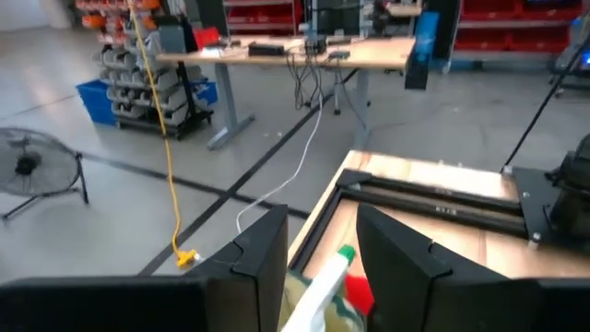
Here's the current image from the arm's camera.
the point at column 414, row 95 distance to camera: 336cm
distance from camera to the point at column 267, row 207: 194cm
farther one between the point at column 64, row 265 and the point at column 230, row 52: the point at column 230, row 52
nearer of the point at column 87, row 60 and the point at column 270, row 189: the point at column 270, row 189
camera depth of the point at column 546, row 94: 315cm
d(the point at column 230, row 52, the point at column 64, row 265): 168cm
